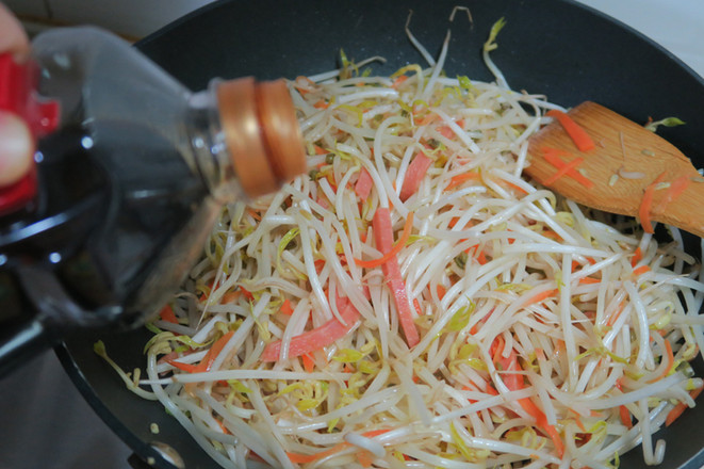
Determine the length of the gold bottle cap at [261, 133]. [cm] Roughly 3.7 cm at its longest.
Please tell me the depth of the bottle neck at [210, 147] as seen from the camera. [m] The camera is 0.301 m from the bottle neck at [210, 147].
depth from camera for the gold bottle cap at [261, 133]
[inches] Roughly 11.2 in from the viewpoint.
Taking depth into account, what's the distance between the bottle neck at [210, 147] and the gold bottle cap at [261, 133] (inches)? Just about 1.0 in.
